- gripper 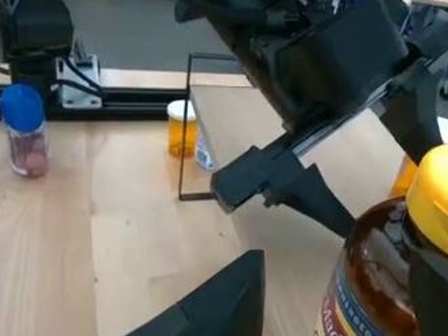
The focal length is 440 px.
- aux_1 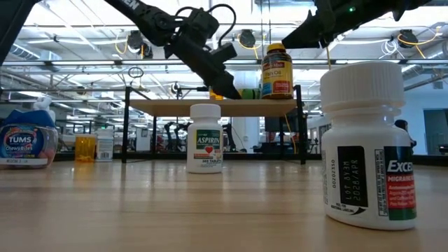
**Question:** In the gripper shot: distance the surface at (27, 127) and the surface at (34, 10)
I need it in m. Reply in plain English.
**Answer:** The distance from the surface at (27, 127) to the surface at (34, 10) is 0.146 meters.

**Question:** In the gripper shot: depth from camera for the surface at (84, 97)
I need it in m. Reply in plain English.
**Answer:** Relative to the camera, the surface at (84, 97) sits at a depth of 0.664 meters.

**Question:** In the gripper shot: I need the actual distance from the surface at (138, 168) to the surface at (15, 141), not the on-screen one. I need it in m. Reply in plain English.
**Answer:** distance from the surface at (138, 168) to the surface at (15, 141) is roughly 0.136 meters

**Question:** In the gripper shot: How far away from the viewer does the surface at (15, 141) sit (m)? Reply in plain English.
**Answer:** The camera depth at the surface at (15, 141) is 0.514 meters.

